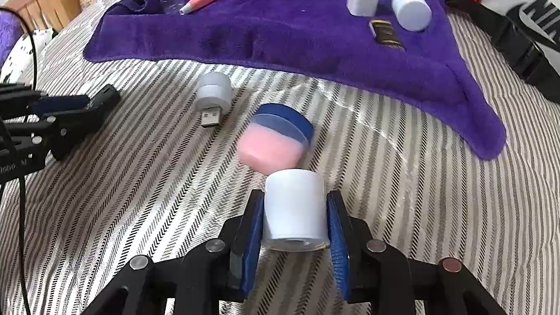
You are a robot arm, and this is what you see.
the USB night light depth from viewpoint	5.6 inches
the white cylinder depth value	3.8 inches
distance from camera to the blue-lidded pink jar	5.1 inches
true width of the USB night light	0.9 inches
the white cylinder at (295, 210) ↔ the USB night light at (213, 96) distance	3.4 inches
